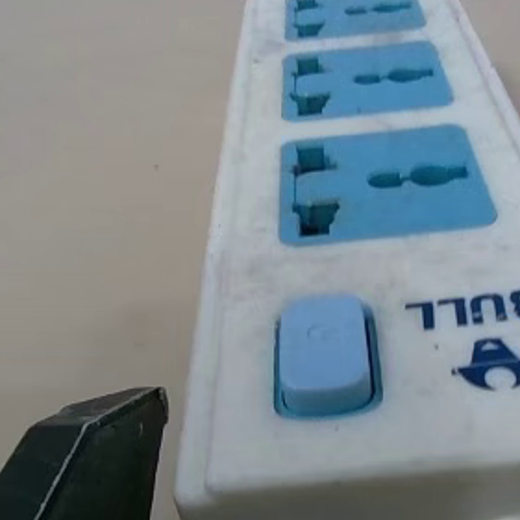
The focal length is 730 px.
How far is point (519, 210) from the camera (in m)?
0.108
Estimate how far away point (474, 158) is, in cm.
11.9
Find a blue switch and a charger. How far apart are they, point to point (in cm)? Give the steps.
Blue switch: pixel (326, 371), depth ≈ 8.3 cm
Charger: pixel (424, 411), depth ≈ 8.2 cm
Gap in the image plane ≈ 1.2 cm
Depth gap = 8.3 − 8.2 = 0.1 cm
Distance = √(gap in the image plane² + depth gap²) = √(1.2² + 0.1²) = 1.2 cm
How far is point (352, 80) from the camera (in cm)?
14.3
